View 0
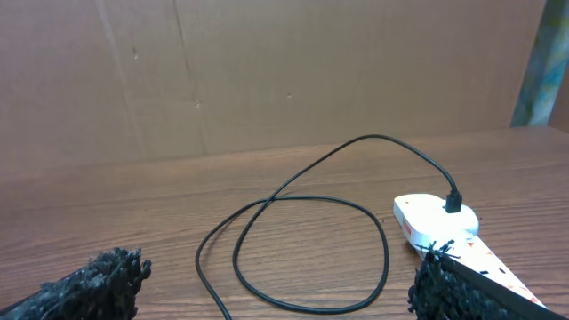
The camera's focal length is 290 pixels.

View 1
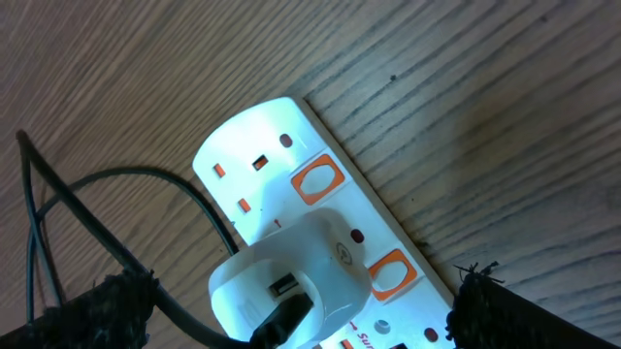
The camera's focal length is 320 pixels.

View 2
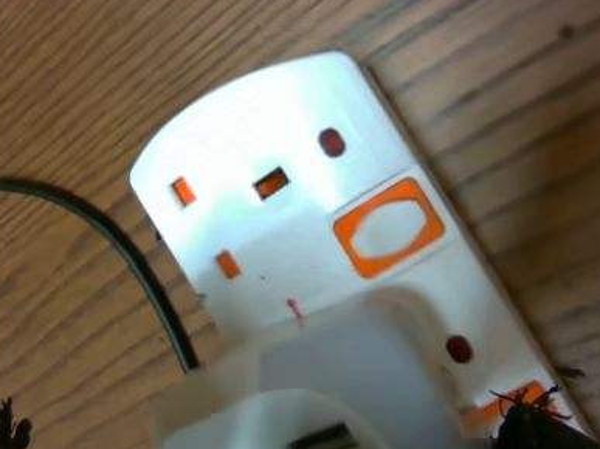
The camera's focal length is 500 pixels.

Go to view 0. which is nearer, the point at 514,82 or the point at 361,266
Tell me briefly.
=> I'd say the point at 361,266.
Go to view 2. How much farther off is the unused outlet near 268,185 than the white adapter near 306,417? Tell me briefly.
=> 3.0cm.
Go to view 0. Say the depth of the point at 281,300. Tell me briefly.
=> Its depth is about 29.4cm.
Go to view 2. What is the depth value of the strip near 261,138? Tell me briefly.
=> I'd estimate 11.9cm.
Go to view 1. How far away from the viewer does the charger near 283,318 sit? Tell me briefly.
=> The depth is 10.7cm.
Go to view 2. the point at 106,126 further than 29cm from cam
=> No
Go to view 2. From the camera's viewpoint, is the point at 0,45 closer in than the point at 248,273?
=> No
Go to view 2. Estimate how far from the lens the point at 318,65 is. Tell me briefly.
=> Depth: 11.5cm.
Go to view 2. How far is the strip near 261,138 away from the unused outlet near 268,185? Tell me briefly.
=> I get 1.1cm.
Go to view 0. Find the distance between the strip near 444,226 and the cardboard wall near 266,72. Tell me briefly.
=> They're about 41.8cm apart.
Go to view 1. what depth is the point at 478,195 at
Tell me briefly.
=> Depth: 14.5cm.
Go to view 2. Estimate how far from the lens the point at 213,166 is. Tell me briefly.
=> The depth is 12.4cm.
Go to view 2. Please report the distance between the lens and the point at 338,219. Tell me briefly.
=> Roughly 11.6cm.
